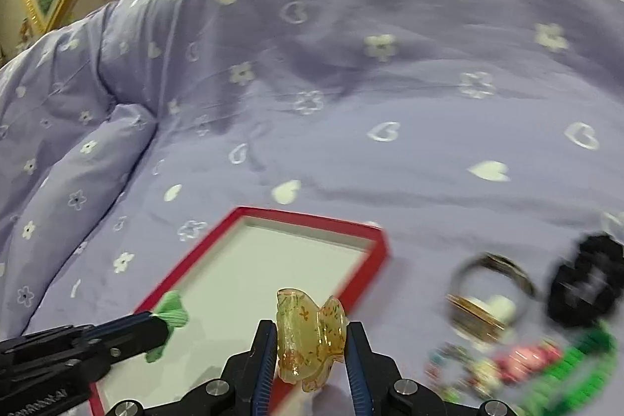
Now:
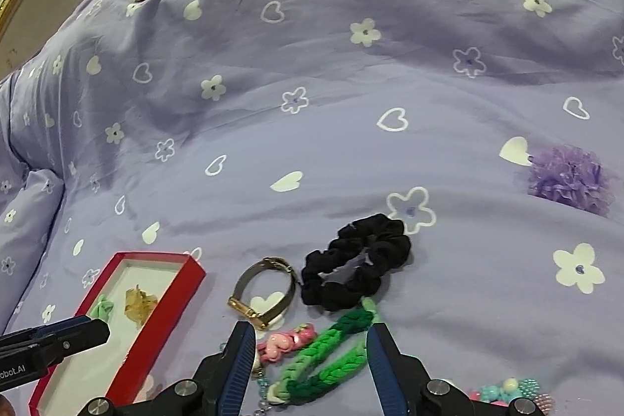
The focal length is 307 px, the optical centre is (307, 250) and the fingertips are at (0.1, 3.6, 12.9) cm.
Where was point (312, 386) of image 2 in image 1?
[558, 410]
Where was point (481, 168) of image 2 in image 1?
out of view
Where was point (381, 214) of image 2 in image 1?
[607, 235]
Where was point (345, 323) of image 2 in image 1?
[589, 344]
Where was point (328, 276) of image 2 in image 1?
[573, 290]
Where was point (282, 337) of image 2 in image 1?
[526, 353]
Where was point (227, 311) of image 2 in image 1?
[435, 309]
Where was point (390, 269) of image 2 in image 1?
[615, 293]
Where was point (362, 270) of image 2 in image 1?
[607, 290]
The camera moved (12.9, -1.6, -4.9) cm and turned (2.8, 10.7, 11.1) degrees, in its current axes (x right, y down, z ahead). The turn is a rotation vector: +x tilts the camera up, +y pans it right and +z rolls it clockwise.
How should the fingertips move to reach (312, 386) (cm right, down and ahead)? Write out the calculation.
Same point in image 1: (558, 410)
Lens distortion: too large to triangulate
Estimated depth ~ 17.9 cm
Right of the camera ~ 0.3 cm
Down from the camera ~ 8.5 cm
From the fingertips = (right, down, depth) - fingertips = (0.3, 8.5, 17.9) - (0.1, 3.6, 12.9) = (0.2, 4.9, 5.0) cm
Is that point where the fingertips would close? no
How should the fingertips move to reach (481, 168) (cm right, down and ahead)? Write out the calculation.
Same point in image 1: out of view, so can't triangulate
Estimated depth ~ 24.8 cm
Right of the camera ~ 16.3 cm
Down from the camera ~ -7.6 cm
From the fingertips = (right, down, depth) - fingertips = (16.3, -7.6, 24.8) - (0.1, 3.6, 12.9) = (16.2, -11.2, 11.9) cm
Is that point where the fingertips would close? no
